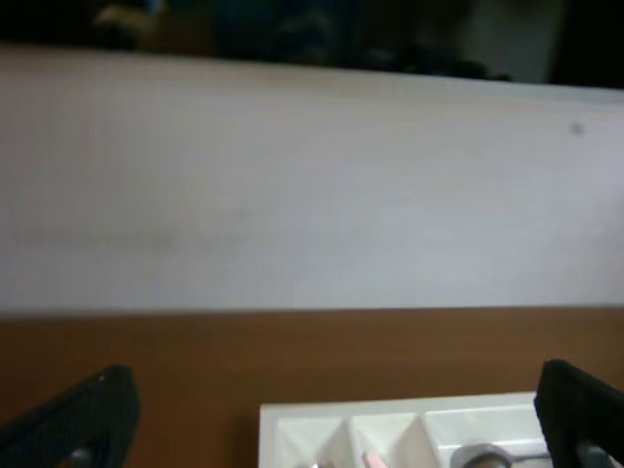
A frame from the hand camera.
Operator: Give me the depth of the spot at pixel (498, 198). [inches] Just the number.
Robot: 26.9
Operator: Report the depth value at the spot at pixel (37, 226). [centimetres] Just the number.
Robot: 64.6
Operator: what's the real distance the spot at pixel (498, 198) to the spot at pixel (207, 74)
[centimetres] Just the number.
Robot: 49.1
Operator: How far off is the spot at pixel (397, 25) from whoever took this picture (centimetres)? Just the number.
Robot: 59.7
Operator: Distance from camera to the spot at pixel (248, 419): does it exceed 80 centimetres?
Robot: no
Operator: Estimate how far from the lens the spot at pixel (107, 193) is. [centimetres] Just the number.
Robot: 63.7
